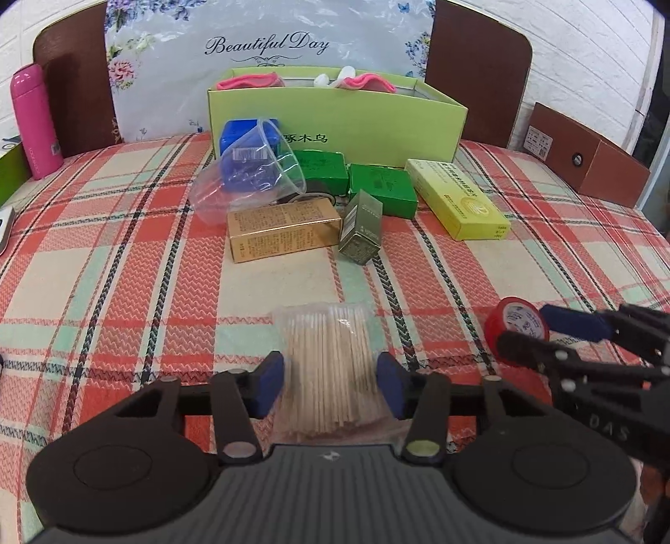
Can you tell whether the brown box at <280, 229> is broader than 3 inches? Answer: No
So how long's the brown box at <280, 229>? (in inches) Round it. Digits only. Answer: 3
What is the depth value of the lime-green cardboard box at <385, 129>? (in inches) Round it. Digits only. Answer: 12
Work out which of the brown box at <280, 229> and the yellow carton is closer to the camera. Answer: brown box
